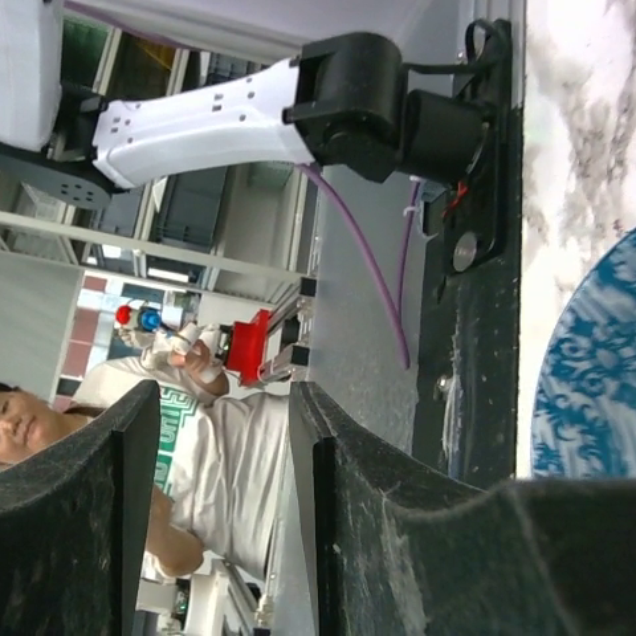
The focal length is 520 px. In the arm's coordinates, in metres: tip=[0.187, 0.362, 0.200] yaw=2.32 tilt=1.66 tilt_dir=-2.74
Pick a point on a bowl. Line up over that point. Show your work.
Bowl: at (600, 418)
Where the gripper would land: (564, 451)
Offset right in the picture ≈ 0.012 m
Offset up in the picture ≈ 0.005 m
Picture right, in the arm's axes = (cos(yaw), sin(yaw)) = (cos(2.32), sin(2.32)) = (-0.681, 0.732)
Picture up, in the arm's axes = (-sin(yaw), cos(yaw)) = (-0.732, -0.681)
Move = offset right * picture right + offset up * picture up = 0.012 * (-0.681, 0.732) + 0.005 * (-0.732, -0.681) = (-0.012, 0.005) m
Goal = tip + move = (0.187, 0.362) + (-0.012, 0.005) = (0.175, 0.367) m
Length of the move = sqrt((-0.012)^2 + 0.005^2) = 0.013 m
Lined up to begin with (within 0.02 m)? 0.013 < 0.02, so yes
